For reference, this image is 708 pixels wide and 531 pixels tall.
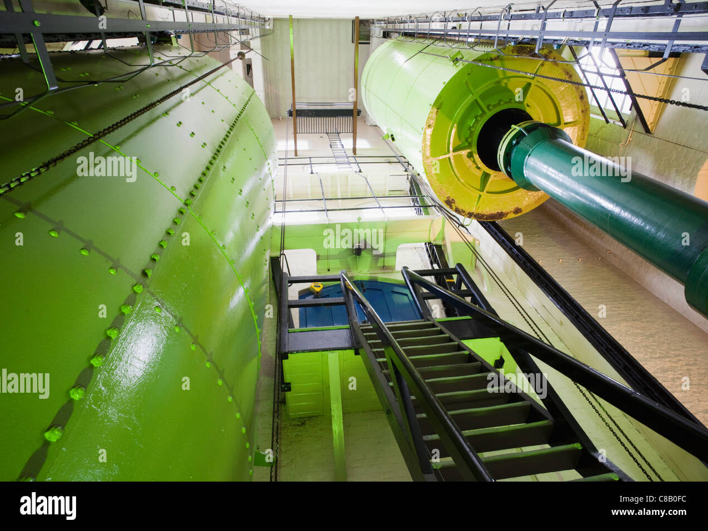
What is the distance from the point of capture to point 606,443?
509 cm

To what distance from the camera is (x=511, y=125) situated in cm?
418

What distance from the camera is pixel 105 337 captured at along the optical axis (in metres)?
1.50

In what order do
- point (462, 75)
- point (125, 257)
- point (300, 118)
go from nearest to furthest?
point (125, 257) < point (462, 75) < point (300, 118)

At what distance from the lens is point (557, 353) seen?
100 inches

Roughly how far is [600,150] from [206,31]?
6.44m

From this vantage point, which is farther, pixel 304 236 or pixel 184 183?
pixel 304 236

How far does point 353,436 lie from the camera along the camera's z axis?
242 inches

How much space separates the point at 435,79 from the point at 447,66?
22cm

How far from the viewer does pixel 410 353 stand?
4380 millimetres

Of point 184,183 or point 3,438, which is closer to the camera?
point 3,438

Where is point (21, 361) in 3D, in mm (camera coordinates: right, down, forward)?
(-1091, 315, 1182)

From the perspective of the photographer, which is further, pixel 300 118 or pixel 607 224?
pixel 300 118

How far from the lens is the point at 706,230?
1805 millimetres

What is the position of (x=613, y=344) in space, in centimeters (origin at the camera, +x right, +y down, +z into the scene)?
(344, 105, 481)

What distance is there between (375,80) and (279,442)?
7.99 meters

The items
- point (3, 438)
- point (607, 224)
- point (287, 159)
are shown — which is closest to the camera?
point (3, 438)

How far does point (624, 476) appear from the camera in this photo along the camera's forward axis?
2.39 metres

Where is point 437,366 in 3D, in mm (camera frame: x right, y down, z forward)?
(889, 1079, 3863)

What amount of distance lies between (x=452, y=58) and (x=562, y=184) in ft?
8.87

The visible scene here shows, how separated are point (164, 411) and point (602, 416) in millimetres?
6104

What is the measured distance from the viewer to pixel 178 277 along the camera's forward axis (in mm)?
2157
